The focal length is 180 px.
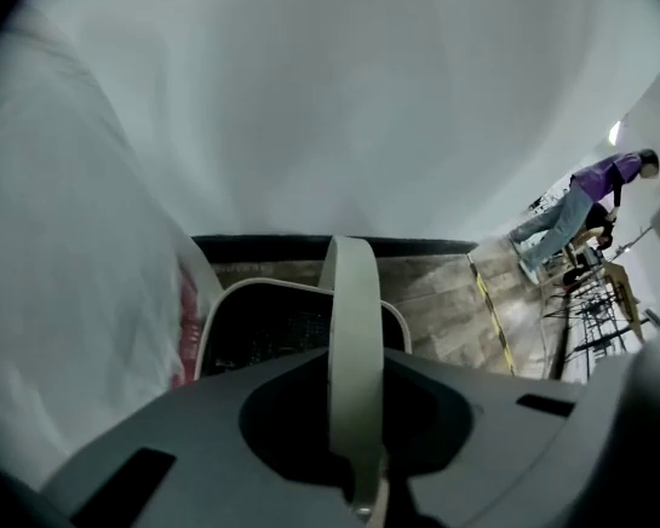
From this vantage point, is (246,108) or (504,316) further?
(504,316)

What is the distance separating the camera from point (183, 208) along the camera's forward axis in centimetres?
23.8

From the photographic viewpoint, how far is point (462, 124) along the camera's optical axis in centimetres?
18.3

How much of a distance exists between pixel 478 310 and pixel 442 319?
0.835 ft

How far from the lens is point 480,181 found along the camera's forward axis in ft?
0.983

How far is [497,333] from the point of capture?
598 mm

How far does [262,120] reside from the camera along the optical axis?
0.160 meters

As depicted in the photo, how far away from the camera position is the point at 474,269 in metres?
0.721

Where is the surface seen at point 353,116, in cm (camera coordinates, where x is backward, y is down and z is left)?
(-17.3, -16.9, -2.3)

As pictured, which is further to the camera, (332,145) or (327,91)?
(332,145)

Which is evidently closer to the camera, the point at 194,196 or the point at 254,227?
the point at 194,196

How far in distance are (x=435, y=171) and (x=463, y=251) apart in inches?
24.08

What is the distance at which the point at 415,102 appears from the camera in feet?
0.517

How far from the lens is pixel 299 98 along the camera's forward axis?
147mm

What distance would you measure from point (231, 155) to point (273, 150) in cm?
5.0

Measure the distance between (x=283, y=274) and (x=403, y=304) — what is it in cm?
35.5

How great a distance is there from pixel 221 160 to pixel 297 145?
96 mm

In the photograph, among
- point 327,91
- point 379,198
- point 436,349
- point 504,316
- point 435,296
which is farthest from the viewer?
point 504,316

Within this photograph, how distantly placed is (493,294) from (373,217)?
0.825 metres

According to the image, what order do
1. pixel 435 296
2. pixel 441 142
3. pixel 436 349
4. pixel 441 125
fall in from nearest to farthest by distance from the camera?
pixel 441 125
pixel 441 142
pixel 436 349
pixel 435 296

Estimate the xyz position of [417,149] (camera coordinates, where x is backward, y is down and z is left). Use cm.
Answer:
(-22.3, -17.0, -12.6)

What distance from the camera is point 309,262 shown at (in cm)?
46.8

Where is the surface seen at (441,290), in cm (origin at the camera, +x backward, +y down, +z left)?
(-58.8, 9.8, -40.0)
